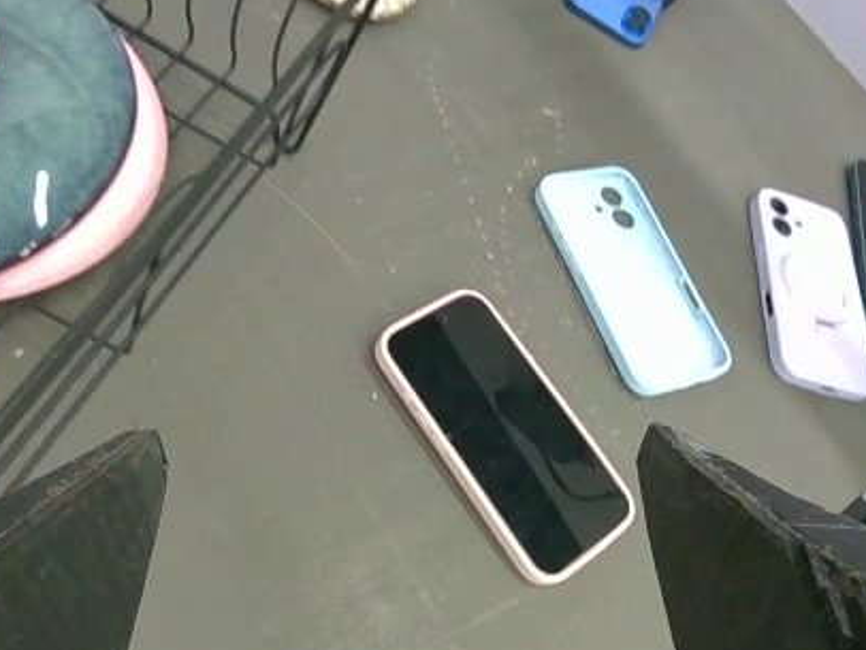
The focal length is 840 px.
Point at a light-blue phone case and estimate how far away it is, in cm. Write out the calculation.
Pixel: (664, 339)
Opposite edges: (578, 170), (686, 386)
Size in pixels = √((686 - 578)² + (386 - 170)²) = 241 px
Real size ≈ 15.4 cm
Depth = focal length × real size / size in pixels = 840 × 15.4 / 241 = 53.7 cm
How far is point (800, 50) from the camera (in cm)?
70.3
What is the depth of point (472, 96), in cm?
54.7
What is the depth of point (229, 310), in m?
0.420
